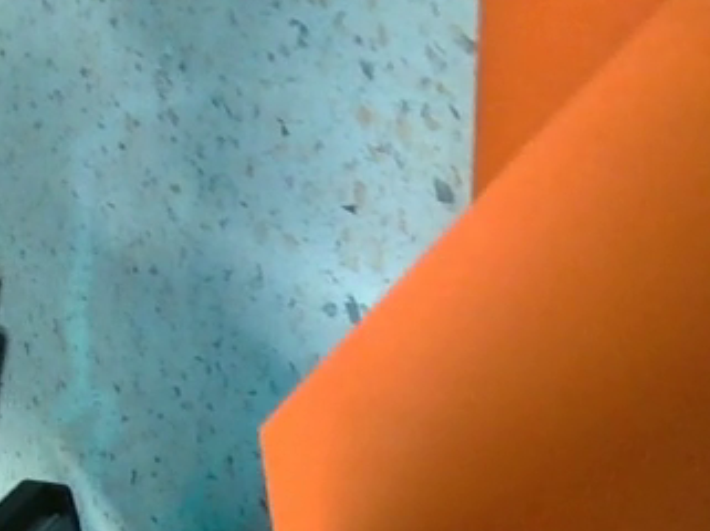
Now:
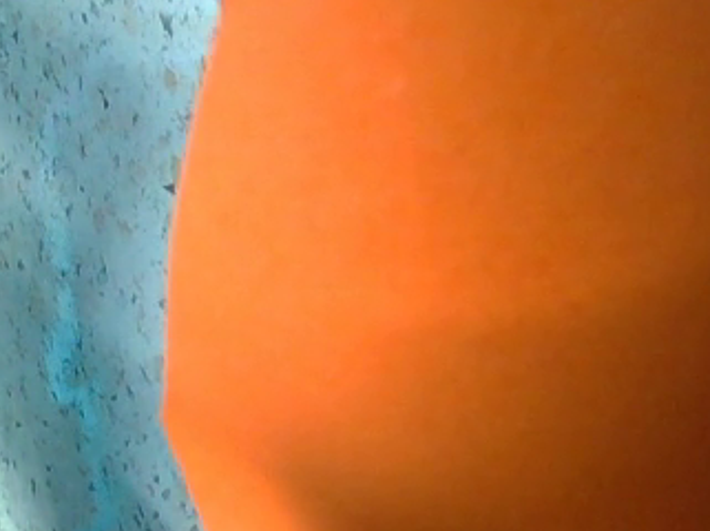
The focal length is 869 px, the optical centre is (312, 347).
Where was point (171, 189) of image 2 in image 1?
[351, 212]
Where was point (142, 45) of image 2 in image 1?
[336, 85]
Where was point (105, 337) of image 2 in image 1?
[250, 337]
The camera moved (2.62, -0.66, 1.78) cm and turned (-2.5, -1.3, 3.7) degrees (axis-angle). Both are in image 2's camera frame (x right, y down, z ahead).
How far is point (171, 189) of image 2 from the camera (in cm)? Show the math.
In image 1: (351, 212)
Lens distortion: small
Without the rotation = (351, 212) rotated by (2.5, 1.3, -3.7) degrees = (361, 170)
Parallax in x = 361 - 171 = 190 px
Pixels from centre = 361 - 312 = 49 px
Depth = (focal length × move right - pixels from centre × move ahead) / parallax = (869 × 2.62 - 49 × 1.78) / 190 = (2276.78 - 87.22) / 190 = 2189.56 / 190 = 11.5 cm
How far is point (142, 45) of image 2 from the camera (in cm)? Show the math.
In image 1: (336, 85)
Lens distortion: small
Without the rotation = (336, 85) rotated by (2.5, 1.3, -3.7) degrees = (338, 41)
Parallax in x = 338 - 142 = 196 px
Pixels from centre = 338 - 312 = 26 px
Depth = (focal length × move right - pixels from centre × move ahead) / parallax = (869 × 2.62 - 26 × 1.78) / 196 = (2276.78 - 46.28) / 196 = 2230.5 / 196 = 11.4 cm
